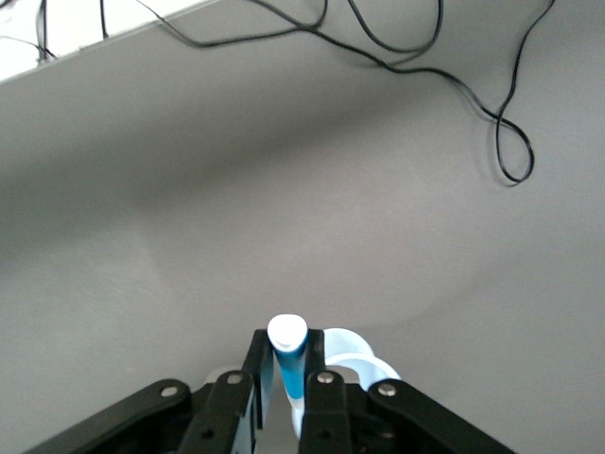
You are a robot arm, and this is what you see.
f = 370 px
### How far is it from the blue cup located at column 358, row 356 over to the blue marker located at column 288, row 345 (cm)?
Going straight from the blue cup located at column 358, row 356 to the blue marker located at column 288, row 345 covers 16.3 cm.

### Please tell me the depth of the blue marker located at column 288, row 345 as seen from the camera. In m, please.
In this image, the depth of the blue marker located at column 288, row 345 is roughly 0.138 m.

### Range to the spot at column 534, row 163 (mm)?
The spot at column 534, row 163 sits 393 mm from the camera.

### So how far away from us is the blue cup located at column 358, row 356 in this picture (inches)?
The blue cup located at column 358, row 356 has a depth from the camera of 11.2 in.

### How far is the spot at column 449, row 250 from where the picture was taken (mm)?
The depth of the spot at column 449, row 250 is 388 mm.

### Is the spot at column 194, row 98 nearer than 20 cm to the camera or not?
nope

